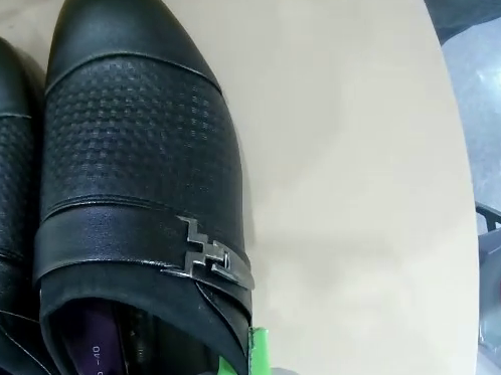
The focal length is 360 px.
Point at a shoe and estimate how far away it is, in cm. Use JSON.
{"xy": [143, 277], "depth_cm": 10.7}
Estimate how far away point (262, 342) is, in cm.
13.0
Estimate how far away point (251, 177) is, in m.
0.197
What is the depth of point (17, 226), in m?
0.146
